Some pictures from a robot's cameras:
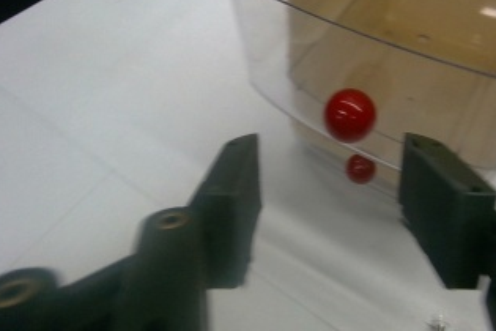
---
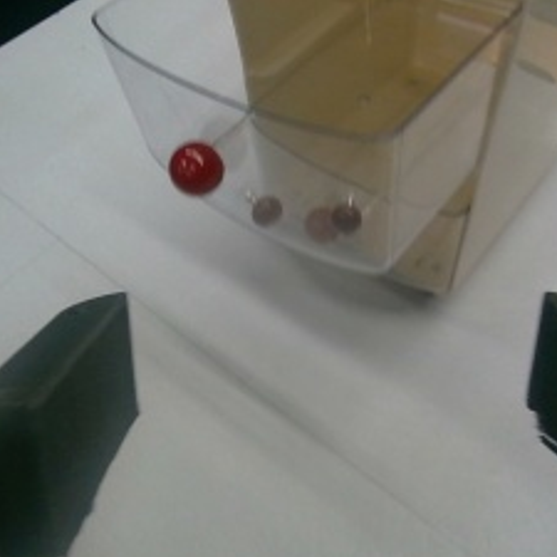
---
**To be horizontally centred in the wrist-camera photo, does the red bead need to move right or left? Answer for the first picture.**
Left

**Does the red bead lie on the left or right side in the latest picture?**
Left

